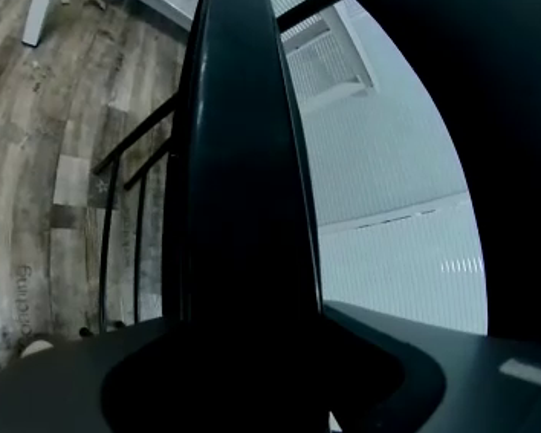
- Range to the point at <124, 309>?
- I'd estimate 59.4 centimetres.
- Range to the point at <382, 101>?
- I'd estimate 96.9 centimetres.
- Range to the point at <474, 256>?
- I'd estimate 74.6 centimetres.
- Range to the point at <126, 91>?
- I'd estimate 69.6 centimetres.
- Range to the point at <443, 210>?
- I'd estimate 82.2 centimetres.
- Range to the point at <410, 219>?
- I'd estimate 90.1 centimetres.
